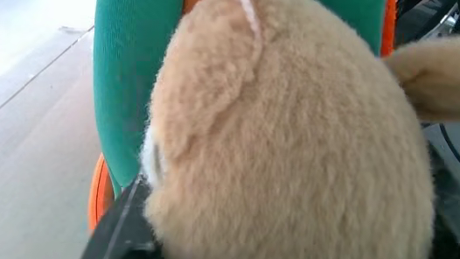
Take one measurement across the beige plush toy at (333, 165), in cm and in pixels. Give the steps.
True size ≈ 5.4 cm
Opposite edges: (152, 101), (434, 202)
Size in pixels = √((434 − 152)² + (202 − 101)²) = 300 px
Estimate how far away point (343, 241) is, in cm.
5.6
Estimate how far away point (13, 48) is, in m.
0.357
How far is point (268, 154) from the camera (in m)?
0.057
